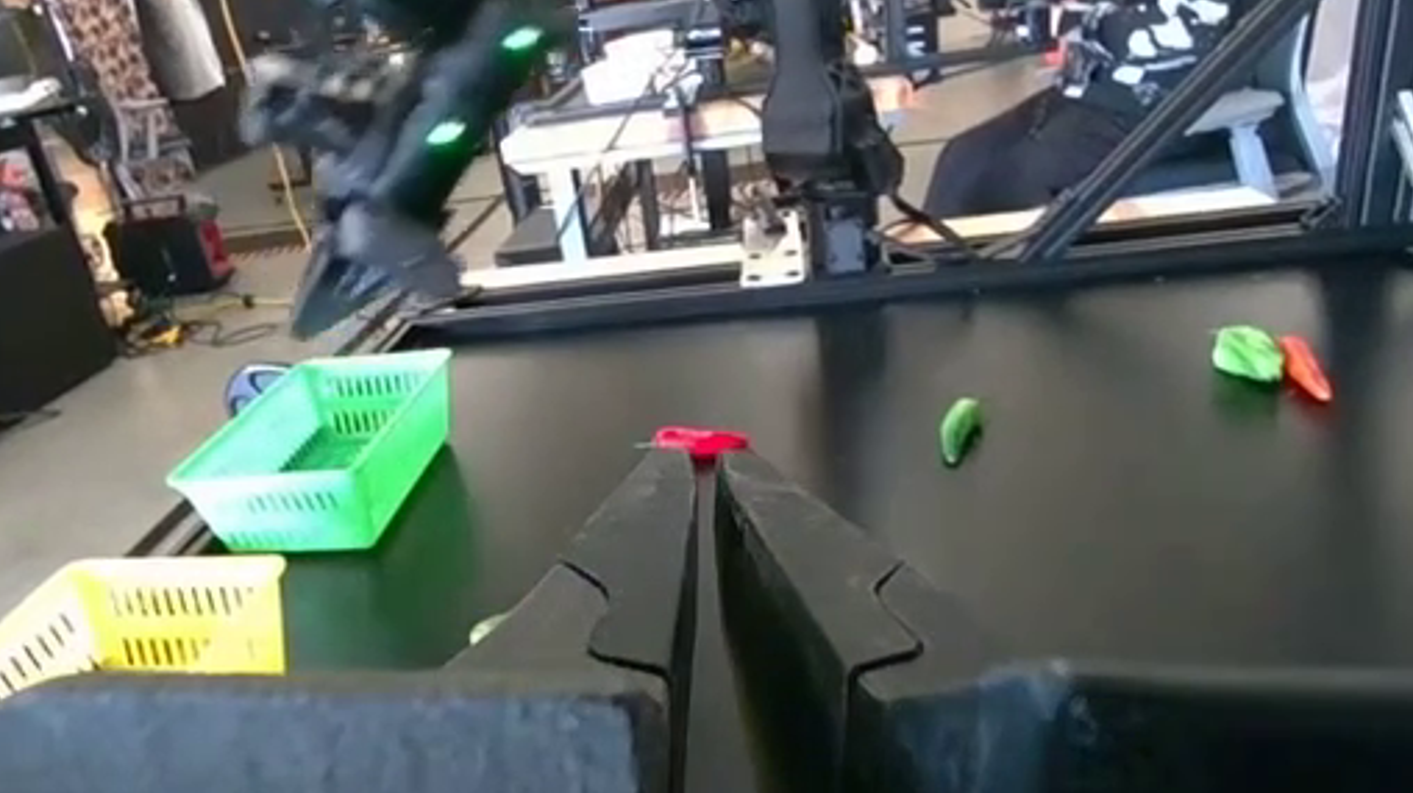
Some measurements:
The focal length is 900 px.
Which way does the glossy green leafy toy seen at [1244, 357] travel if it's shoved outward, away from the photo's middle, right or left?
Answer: right
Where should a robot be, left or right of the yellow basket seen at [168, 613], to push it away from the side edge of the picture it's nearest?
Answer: left
